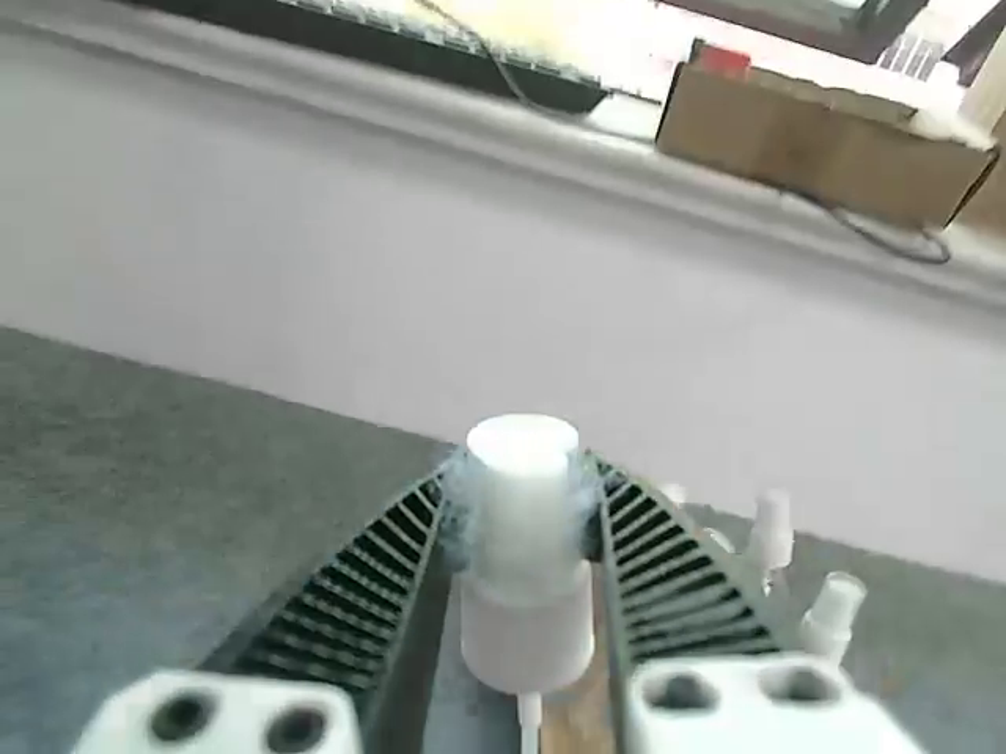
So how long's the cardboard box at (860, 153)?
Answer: 173 mm
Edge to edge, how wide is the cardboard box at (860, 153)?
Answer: 66 mm
